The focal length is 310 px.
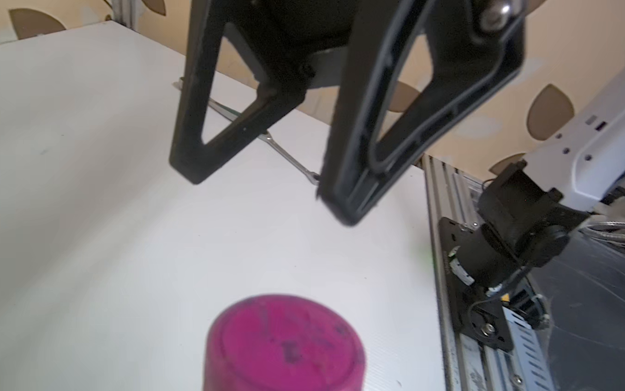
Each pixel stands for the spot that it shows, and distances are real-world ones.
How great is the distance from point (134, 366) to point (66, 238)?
13.1cm

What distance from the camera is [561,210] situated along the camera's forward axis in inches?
13.20

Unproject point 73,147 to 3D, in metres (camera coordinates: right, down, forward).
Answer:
(-0.281, -0.053, 0.336)

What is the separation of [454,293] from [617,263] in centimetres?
46.7

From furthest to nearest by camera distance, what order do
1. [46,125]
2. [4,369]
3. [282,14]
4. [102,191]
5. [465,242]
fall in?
[465,242], [46,125], [102,191], [4,369], [282,14]

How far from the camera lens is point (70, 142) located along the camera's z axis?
340 millimetres

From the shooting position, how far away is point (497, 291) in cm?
40.0

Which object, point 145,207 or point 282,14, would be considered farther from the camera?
point 145,207

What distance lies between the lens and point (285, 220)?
384 mm

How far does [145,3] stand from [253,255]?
0.631 metres

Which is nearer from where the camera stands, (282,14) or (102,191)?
(282,14)

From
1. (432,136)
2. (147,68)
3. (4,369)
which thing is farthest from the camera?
(147,68)

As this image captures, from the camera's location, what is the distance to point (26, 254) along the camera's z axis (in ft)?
0.772

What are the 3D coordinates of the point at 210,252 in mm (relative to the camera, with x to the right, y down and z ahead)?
(-106, 55, 308)

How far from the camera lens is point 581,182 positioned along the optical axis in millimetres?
324

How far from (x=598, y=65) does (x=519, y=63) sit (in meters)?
0.624

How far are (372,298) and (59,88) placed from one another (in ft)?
1.599

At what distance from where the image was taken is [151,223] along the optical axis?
30.5cm

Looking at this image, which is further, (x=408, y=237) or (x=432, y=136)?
(x=408, y=237)

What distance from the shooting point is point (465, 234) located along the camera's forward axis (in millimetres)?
501

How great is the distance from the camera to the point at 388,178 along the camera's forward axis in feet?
0.356

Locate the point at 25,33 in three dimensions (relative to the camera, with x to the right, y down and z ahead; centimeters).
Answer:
(-47.6, -25.1, 47.2)

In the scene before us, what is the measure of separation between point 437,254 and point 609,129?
214 mm
